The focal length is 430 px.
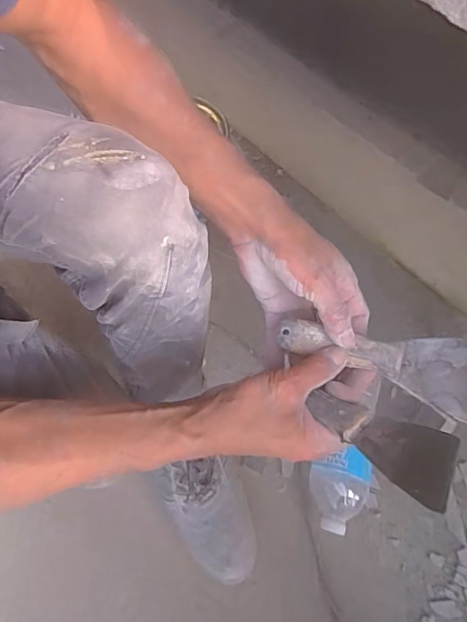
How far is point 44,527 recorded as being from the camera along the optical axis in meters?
0.634

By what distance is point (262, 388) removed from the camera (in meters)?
0.365

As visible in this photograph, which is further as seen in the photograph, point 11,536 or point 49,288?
point 49,288

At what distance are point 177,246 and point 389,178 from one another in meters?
0.574

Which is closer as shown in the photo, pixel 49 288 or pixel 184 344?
pixel 184 344

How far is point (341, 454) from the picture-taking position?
0.669 m

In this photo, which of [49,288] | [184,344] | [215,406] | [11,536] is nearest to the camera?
[215,406]

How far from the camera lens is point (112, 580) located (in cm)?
62.3

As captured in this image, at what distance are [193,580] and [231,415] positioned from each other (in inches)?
16.10

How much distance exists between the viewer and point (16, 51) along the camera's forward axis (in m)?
0.999

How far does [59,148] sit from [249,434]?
25.5 cm

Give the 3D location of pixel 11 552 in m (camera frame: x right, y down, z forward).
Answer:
(-0.330, 0.344, 0.613)

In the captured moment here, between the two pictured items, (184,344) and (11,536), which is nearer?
(184,344)

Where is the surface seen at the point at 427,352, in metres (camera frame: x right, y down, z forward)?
(0.157, 0.030, 0.419)

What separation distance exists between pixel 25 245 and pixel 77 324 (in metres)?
0.440

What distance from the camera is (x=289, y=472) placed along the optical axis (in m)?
0.717

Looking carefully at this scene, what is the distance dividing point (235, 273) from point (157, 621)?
547 mm

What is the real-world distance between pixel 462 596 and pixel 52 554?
0.570 meters

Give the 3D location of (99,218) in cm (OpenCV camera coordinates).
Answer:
(-9.0, -6.3, 26.6)

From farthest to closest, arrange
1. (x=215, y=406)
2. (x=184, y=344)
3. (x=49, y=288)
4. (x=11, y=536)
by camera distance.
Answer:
(x=49, y=288) > (x=11, y=536) > (x=184, y=344) > (x=215, y=406)

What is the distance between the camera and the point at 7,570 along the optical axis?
60.6 centimetres

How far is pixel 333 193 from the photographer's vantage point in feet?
2.790

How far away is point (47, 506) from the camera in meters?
0.643
